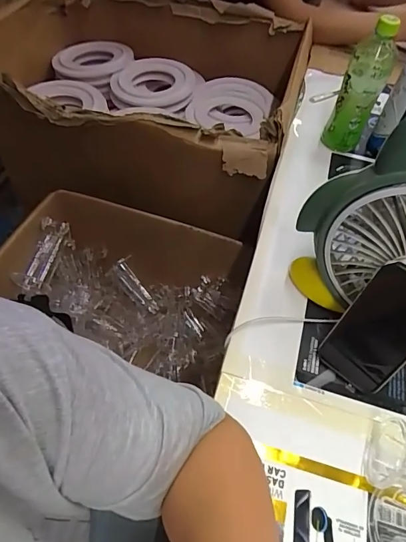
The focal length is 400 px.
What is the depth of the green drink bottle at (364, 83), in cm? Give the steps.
Edges: (391, 15), (335, 151)
Actual size ≈ 23.7 cm
Apparent size = √((391 − 335)² + (151 − 15)²) = 147 px
Depth = focal length × actual size / apparent size = 400 × 23.7 / 147 = 64.5 cm
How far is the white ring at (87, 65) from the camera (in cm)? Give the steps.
Edges: (51, 59), (134, 59)
Actual size ≈ 20.6 cm
Apparent size = 134 − 51 = 83 px
Depth = focal length × actual size / apparent size = 400 × 20.6 / 83 = 99.3 cm
